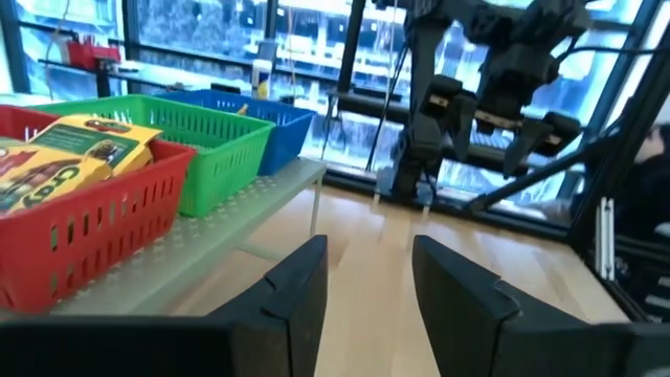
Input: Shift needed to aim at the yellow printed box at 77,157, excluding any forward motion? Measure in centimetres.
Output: 15.0 centimetres left and 1.1 centimetres up in the gripper frame.
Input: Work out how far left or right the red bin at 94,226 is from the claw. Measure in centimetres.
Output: Roughly 12.4 centimetres left.
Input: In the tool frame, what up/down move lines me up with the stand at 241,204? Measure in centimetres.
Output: In the gripper's frame, the vertical correction needed to align with the stand at 241,204 is 5.1 centimetres down.
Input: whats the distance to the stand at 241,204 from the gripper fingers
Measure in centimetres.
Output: 19.6 centimetres, roughly.
